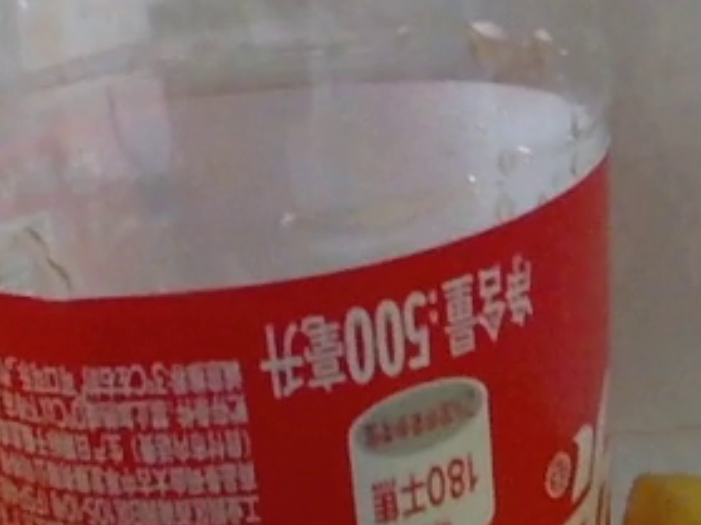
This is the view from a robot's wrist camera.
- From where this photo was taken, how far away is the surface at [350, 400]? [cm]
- 6.3 centimeters, roughly.
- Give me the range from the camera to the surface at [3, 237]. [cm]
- Looks like 6.5 centimeters.
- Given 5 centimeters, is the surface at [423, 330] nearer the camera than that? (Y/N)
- N
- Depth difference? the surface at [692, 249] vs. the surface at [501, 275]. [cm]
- Looks like 4.8 centimeters.
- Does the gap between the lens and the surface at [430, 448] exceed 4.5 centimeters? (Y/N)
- Y
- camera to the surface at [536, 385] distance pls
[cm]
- Roughly 7.1 centimeters from the viewpoint.
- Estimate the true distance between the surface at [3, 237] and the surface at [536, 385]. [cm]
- About 3.8 centimeters.
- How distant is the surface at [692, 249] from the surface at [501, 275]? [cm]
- Just about 5.5 centimeters.
